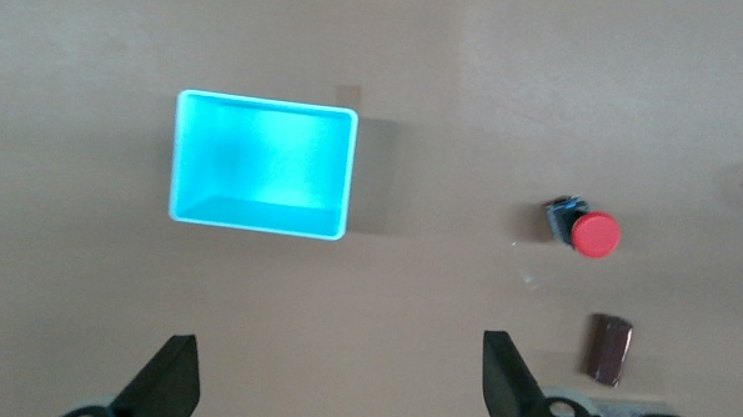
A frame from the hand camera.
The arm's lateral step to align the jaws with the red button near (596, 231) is 7.5 in to the right.
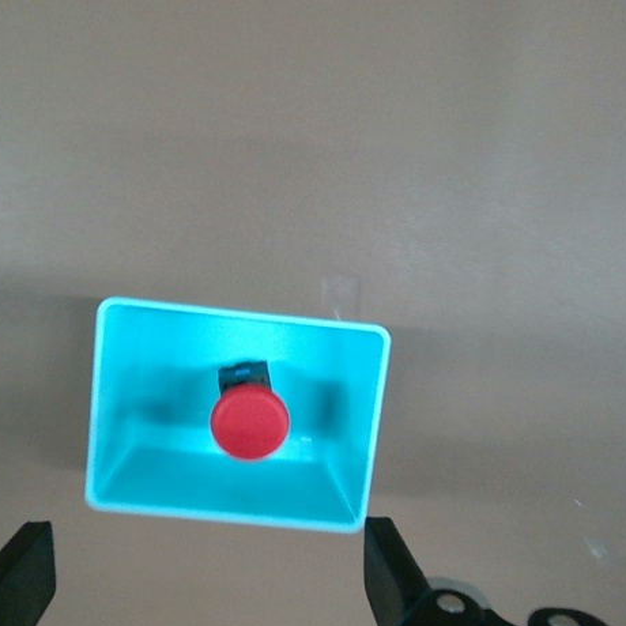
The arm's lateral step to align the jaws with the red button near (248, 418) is 0.5 in to the right.
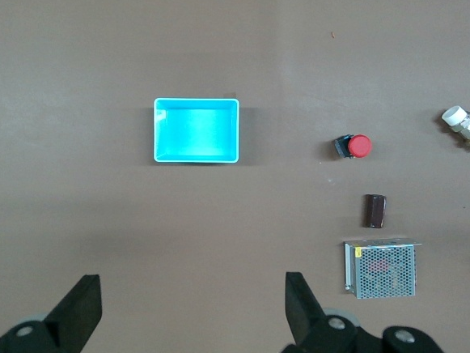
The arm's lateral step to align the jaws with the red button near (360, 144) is 10.0 in to the right.
